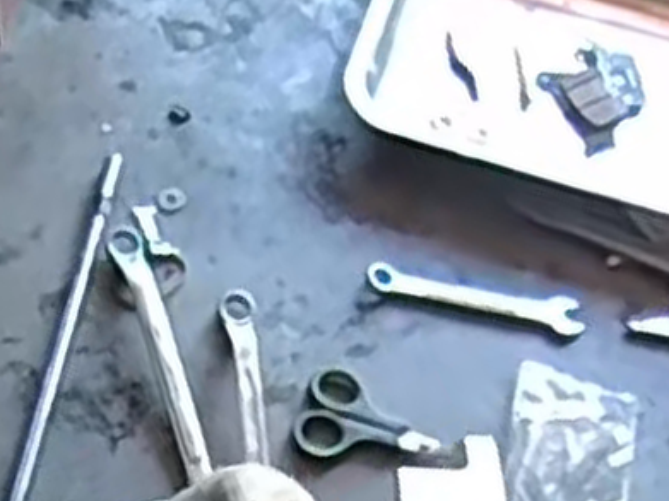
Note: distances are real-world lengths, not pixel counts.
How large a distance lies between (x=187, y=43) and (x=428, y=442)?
350 millimetres

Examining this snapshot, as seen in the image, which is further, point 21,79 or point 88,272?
point 21,79

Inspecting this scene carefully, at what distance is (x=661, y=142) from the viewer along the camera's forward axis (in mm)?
976

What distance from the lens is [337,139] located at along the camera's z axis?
36.83 inches

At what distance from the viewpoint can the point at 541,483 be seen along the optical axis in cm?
80.6

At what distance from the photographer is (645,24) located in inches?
41.13

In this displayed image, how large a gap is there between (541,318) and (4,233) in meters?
0.34

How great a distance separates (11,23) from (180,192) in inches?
7.65

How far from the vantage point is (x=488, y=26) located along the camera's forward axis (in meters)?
1.01

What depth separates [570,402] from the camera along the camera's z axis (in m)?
0.83

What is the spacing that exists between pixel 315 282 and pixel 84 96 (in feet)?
0.70

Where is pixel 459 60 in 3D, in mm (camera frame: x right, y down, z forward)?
(88, -136, 987)

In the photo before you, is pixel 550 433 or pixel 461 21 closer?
pixel 550 433

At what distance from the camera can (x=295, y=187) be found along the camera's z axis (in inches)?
35.76

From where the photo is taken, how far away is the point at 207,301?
33.00 inches

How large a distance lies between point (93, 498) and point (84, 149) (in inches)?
10.00

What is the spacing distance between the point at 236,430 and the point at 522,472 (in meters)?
0.17

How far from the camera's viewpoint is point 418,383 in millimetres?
831

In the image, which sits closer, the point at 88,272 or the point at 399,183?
the point at 88,272

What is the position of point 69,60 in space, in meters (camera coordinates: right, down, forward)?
(-0.188, -0.135, 0.943)

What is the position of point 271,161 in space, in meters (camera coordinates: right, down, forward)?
(-0.043, -0.060, 0.916)
